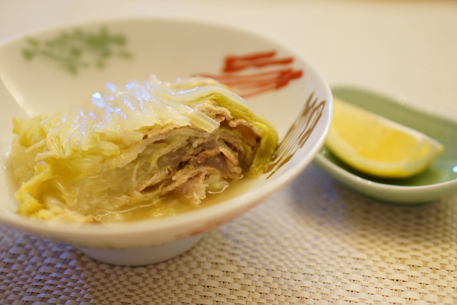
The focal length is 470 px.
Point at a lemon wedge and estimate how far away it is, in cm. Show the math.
Pixel: (378, 143)
Edges: (330, 126), (431, 161)
Size in pixels = √((431 - 330)² + (161 - 126)²) = 107 px
True size ≈ 5.3 cm
Distance from the camera = focal length · true size / size in pixels = 470 · 5.3 / 107 = 23.3 cm
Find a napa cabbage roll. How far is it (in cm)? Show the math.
Pixel: (139, 152)
Edges: (12, 174), (272, 126)
Size in pixels = √((272 - 12)² + (174 - 126)²) = 264 px
True size ≈ 9.9 cm
Distance from the camera = focal length · true size / size in pixels = 470 · 9.9 / 264 = 17.6 cm
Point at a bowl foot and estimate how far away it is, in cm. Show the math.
Pixel: (141, 253)
Edges: (82, 252), (197, 242)
Size in pixels = √((197 - 82)² + (252 - 242)²) = 115 px
True size ≈ 4.3 cm
Distance from the camera = focal length · true size / size in pixels = 470 · 4.3 / 115 = 17.6 cm
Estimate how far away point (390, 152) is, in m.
0.23
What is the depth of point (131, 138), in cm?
16.3
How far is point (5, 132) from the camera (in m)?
0.20
